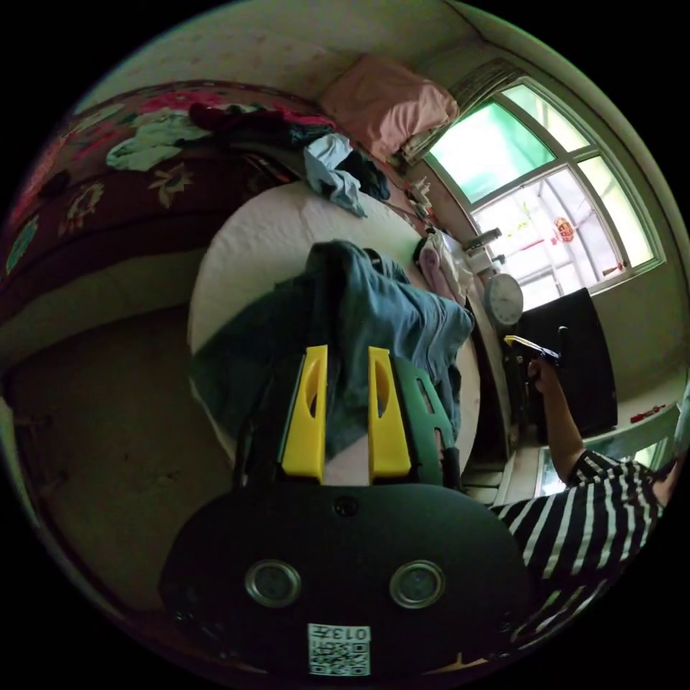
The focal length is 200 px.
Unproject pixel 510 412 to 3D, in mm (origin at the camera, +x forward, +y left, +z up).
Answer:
(933, -968, -363)

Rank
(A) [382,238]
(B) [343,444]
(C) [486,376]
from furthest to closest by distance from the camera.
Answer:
(C) [486,376], (A) [382,238], (B) [343,444]

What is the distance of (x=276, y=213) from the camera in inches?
13.58

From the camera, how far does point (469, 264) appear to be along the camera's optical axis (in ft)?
3.50

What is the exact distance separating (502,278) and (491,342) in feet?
1.45

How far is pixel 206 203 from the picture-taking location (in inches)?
12.34

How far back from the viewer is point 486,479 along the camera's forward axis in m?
0.80

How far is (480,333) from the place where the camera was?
32.19 inches

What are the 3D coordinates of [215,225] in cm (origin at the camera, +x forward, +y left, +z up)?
(36.4, 31.7, 30.0)

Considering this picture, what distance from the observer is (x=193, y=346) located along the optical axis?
216 millimetres

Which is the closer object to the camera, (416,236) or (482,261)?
(416,236)

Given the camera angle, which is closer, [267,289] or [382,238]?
[267,289]

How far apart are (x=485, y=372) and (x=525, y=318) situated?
0.64 metres

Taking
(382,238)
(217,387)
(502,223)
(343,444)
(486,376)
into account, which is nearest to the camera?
(217,387)

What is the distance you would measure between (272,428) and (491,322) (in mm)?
1330

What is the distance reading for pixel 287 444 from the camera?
0.07m

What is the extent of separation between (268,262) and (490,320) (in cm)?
122.9

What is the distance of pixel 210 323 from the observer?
0.23m

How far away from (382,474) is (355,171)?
925 millimetres

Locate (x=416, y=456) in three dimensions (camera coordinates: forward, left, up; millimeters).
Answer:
(64, -25, -37)

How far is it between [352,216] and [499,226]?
1508mm

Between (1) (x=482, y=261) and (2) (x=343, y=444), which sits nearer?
(2) (x=343, y=444)

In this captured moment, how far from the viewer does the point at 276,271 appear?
31.6 cm
